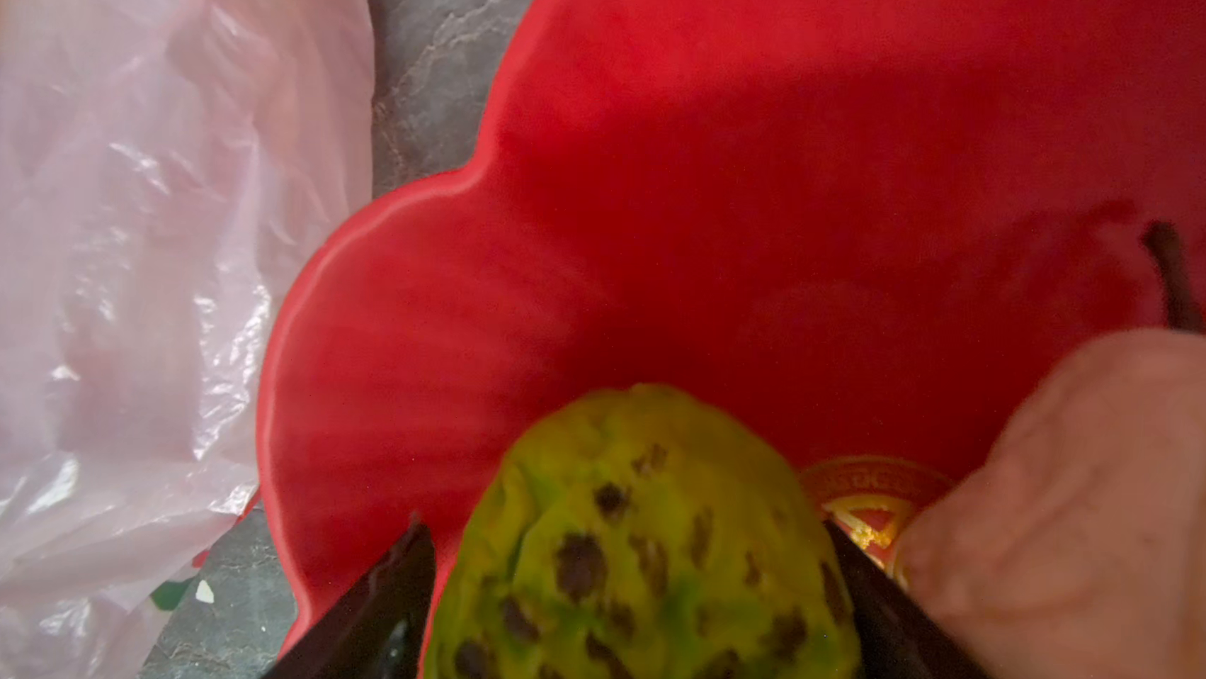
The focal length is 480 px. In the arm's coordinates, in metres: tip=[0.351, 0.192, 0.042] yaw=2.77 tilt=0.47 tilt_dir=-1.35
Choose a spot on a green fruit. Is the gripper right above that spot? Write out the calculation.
Green fruit: at (641, 570)
Spot straight below the gripper: (649, 484)
Offset right in the picture ≈ 0.012 m
Offset up in the picture ≈ 0.019 m (as if seen from straight overhead; perspective puts the point's pixel below the landing spot)
Picture right, in the arm's axes = (cos(yaw), sin(yaw)) = (cos(2.77), sin(2.77)) = (-0.932, 0.363)
Picture up, in the arm's axes = (-sin(yaw), cos(yaw)) = (-0.363, -0.932)
Move = offset right × picture right + offset up × picture up = 0.012 × (-0.932, 0.363) + 0.019 × (-0.363, -0.932) = (-0.018, -0.013) m
Goal = tip + move = (0.351, 0.192) + (-0.018, -0.013) = (0.333, 0.179) m
Length of the move = √((-0.018)² + (-0.013)²) = 0.022 m
Lined up (within 0.02 m)? 0.022 ≥ 0.02, so no
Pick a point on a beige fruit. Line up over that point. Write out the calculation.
Beige fruit: at (1120, 496)
Spot straight below the gripper: (649, 484)
Offset right in the picture ≈ 0.077 m
Offset up in the picture ≈ 0.025 m (as if seen from straight overhead; perspective puts the point's pixel below the landing spot)
Picture right, in the arm's axes = (cos(yaw), sin(yaw)) = (cos(2.77), sin(2.77)) = (-0.932, 0.363)
Picture up, in the arm's axes = (-sin(yaw), cos(yaw)) = (-0.363, -0.932)
Move = offset right × picture right + offset up × picture up = 0.077 × (-0.932, 0.363) + 0.025 × (-0.363, -0.932) = (-0.081, 0.005) m
Goal = tip + move = (0.351, 0.192) + (-0.081, 0.005) = (0.270, 0.197) m
Length of the move = √((-0.081)² + 0.005²) = 0.081 m
Already lined up (within 0.02 m)? 0.081 ≥ 0.02, so no
